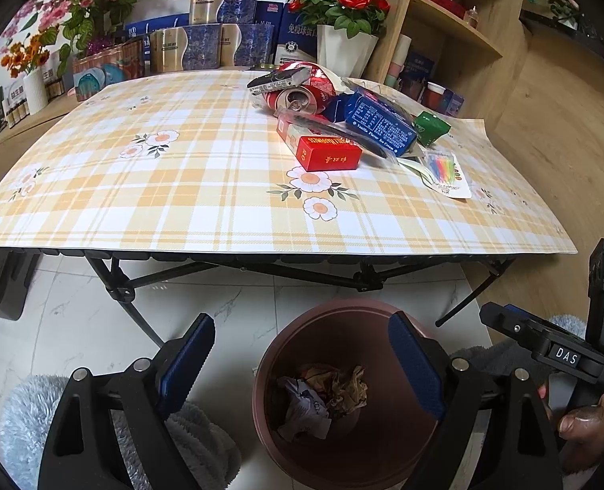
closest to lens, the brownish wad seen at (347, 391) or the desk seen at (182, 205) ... The desk.
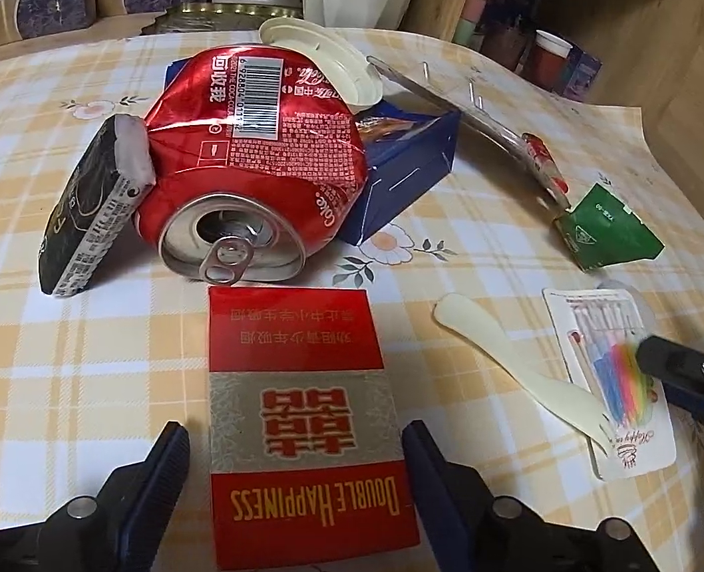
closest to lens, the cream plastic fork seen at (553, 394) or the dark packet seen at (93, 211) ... The dark packet.
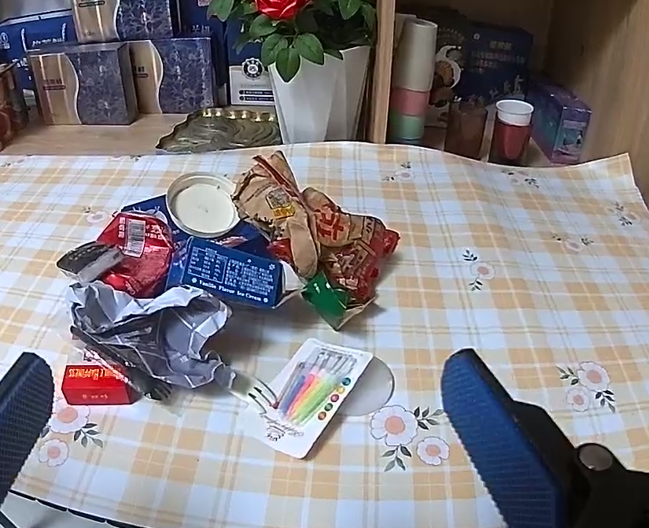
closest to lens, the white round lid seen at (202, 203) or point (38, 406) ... Point (38, 406).
